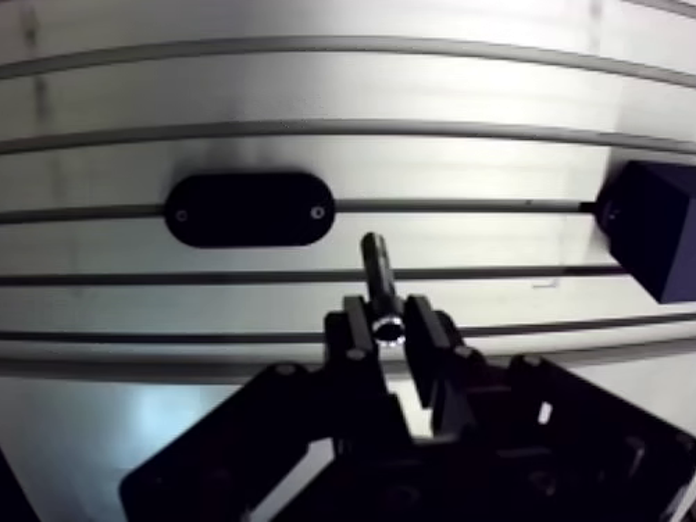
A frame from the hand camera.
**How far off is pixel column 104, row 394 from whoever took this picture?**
14.5 in

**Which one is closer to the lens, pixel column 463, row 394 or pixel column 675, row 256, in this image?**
pixel column 463, row 394

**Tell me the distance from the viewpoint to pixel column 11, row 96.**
10.7 in

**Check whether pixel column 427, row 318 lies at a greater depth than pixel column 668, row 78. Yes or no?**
no

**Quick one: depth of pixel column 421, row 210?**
13.4 in

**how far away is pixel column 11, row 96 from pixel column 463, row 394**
12.2 in

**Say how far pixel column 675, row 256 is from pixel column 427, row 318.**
8.8 in

